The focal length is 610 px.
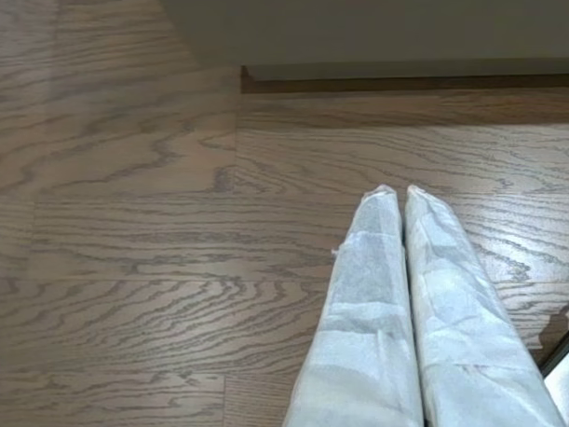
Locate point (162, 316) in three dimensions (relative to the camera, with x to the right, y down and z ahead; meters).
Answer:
(-0.170, 0.146, 0.865)

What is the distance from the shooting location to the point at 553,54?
0.787m

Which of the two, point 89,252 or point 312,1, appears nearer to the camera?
point 312,1

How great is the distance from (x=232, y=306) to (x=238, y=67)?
361 mm

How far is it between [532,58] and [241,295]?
0.514 meters

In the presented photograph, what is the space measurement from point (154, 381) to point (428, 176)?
47.8cm

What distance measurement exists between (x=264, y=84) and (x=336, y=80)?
0.355 feet

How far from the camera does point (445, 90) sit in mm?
880

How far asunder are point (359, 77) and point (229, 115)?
0.202 metres

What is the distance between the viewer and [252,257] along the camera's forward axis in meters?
0.864

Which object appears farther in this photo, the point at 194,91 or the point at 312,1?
the point at 194,91

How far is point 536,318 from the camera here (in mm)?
785

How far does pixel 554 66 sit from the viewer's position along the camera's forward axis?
828 mm

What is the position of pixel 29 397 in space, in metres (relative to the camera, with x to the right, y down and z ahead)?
(-0.355, 0.259, 0.870)

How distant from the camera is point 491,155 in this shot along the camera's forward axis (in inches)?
33.39

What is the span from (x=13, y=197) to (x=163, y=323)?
309 millimetres

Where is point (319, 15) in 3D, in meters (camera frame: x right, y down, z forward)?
(0.043, -0.231, 0.718)

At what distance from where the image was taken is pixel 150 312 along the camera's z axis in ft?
2.853

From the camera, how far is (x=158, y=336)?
85.9cm

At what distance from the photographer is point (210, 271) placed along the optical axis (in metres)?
0.869
